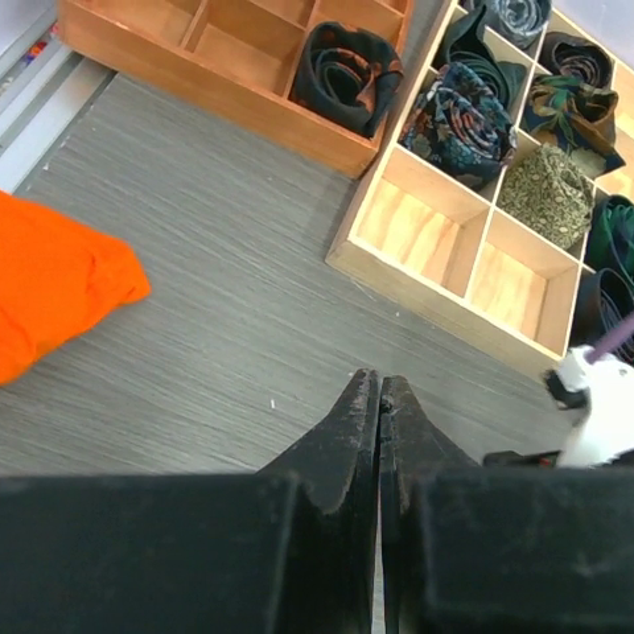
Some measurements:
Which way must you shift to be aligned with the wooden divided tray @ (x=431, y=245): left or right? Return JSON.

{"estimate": "right"}

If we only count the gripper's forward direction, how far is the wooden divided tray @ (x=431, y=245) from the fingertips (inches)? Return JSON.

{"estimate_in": 12.4}

